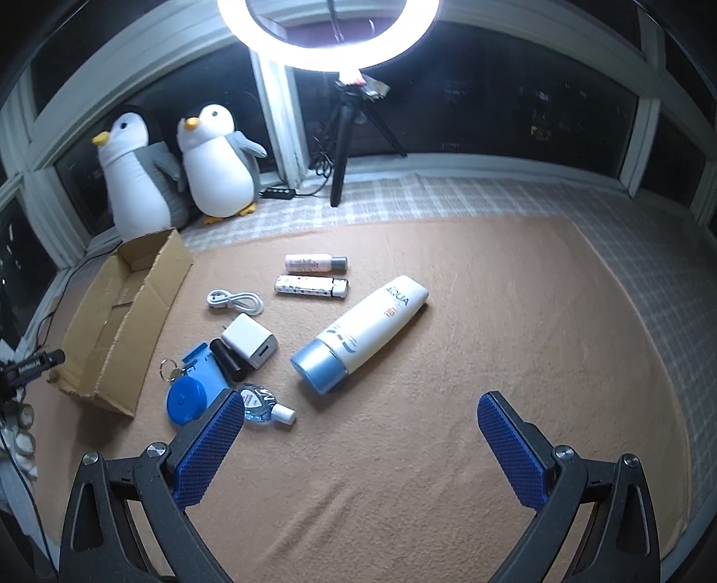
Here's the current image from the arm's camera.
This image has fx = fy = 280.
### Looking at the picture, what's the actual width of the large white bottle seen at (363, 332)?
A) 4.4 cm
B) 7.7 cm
A

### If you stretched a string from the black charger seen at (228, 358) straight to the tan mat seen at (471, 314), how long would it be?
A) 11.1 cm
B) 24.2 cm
B

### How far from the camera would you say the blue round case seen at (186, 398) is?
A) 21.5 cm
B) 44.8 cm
A

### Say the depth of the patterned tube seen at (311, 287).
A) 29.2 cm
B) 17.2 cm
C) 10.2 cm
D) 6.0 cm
A

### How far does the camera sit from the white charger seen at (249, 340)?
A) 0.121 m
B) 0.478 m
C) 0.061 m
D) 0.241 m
D

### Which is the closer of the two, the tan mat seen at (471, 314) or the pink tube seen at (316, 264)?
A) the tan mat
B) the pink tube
A

